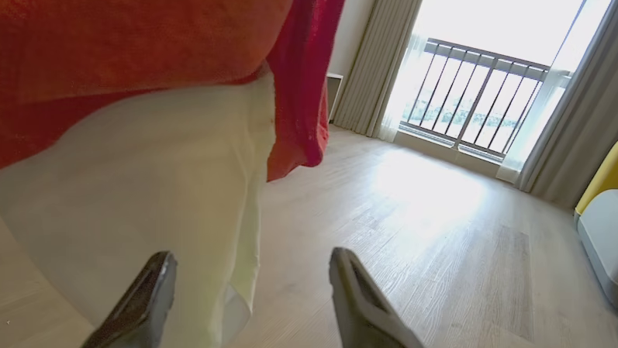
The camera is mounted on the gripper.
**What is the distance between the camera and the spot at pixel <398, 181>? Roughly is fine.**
2.5 m

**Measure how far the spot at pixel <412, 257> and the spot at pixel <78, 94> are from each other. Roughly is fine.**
1.5 m

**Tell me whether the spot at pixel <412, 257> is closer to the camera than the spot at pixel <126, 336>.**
no

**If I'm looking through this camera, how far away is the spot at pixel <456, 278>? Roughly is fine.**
1.5 m

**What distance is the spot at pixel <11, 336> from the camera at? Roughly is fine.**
0.6 m

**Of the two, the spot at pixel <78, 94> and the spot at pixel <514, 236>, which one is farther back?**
the spot at pixel <514, 236>

